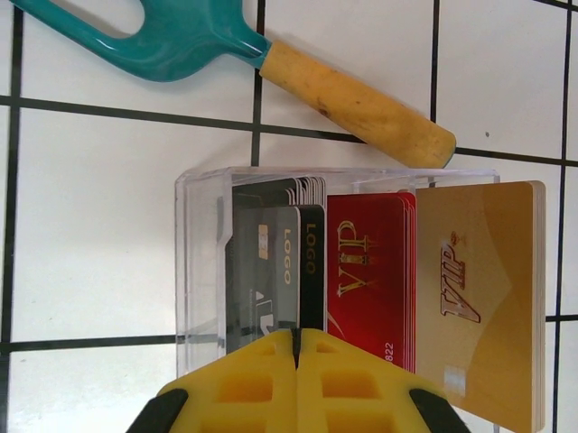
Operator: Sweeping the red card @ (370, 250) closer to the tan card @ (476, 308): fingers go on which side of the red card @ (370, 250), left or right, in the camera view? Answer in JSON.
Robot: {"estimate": "left"}
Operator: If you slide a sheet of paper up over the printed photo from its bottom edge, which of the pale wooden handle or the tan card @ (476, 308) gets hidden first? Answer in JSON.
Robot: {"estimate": "the tan card"}
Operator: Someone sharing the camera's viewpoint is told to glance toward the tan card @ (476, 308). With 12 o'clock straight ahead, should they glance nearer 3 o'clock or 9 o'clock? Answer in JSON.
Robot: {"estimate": "3 o'clock"}
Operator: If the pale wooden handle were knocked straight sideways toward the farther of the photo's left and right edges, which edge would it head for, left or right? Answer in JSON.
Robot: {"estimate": "left"}
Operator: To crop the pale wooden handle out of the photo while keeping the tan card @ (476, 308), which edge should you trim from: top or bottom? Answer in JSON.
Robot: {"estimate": "top"}
